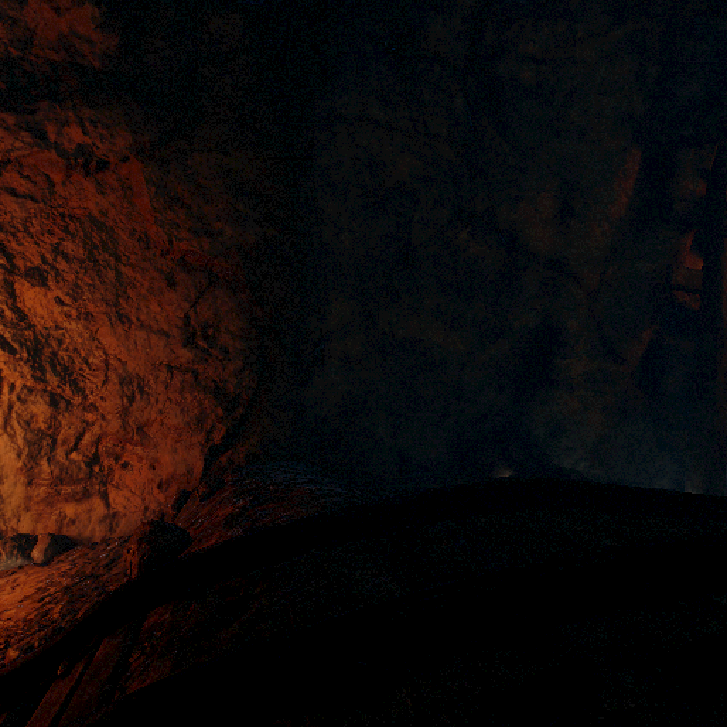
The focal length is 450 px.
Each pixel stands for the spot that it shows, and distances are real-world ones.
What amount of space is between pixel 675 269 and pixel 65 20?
19.5 feet

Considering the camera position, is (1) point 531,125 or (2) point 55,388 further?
(1) point 531,125

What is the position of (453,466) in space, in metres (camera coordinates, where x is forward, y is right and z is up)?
(4.53, 0.87, -0.99)

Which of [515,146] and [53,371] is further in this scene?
[515,146]

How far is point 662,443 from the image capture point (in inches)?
216

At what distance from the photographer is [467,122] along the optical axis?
4.43 metres

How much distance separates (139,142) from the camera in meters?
3.61

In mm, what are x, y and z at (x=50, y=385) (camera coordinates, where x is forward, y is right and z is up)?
(3724, -2635, -178)

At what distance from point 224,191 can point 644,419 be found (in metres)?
5.28

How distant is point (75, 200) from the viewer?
141 inches

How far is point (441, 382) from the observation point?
456cm

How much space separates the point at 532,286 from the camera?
16.1 feet

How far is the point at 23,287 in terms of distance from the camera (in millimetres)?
3603

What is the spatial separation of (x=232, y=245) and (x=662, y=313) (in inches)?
183

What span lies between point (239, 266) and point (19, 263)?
5.85 ft

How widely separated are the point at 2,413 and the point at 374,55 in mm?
4737

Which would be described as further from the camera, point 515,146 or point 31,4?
point 515,146

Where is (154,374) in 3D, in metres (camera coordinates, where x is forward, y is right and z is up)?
(3.73, -1.75, -0.08)

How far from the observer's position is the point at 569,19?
434cm

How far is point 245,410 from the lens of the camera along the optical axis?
11.7 feet

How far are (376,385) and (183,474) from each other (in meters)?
1.72
